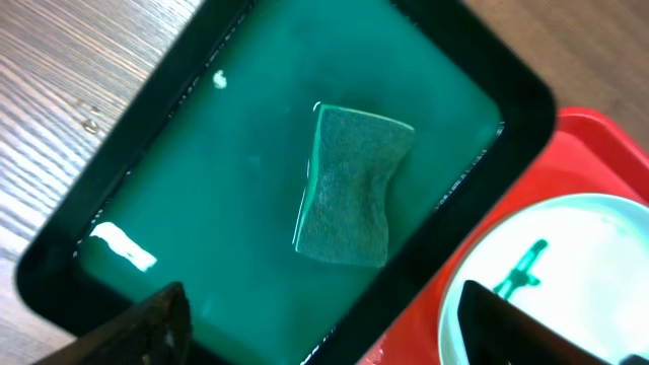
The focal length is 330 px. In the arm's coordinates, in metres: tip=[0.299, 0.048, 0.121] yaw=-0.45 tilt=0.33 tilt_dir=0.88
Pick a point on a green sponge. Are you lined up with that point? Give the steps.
Green sponge: at (363, 141)
Where the gripper would land: (309, 210)
Offset right in the image ≈ 0.034 m
Offset up in the image ≈ 0.044 m
Image right, in the arm's axes = (cos(yaw), sin(yaw)) = (cos(-0.45), sin(-0.45)) = (0.900, -0.435)
Image up, in the arm's axes = (-sin(yaw), cos(yaw)) = (0.435, 0.900)
Move = offset right × image right + offset up × image up = 0.034 × (0.900, -0.435) + 0.044 × (0.435, 0.900) = (0.050, 0.025) m
Target = tip + move = (0.299, 0.048) + (0.050, 0.025) = (0.349, 0.073) m
Length of the move = √(0.050² + 0.025²) = 0.056 m
Lined up (within 0.02 m)? 0.056 ≥ 0.02, so no
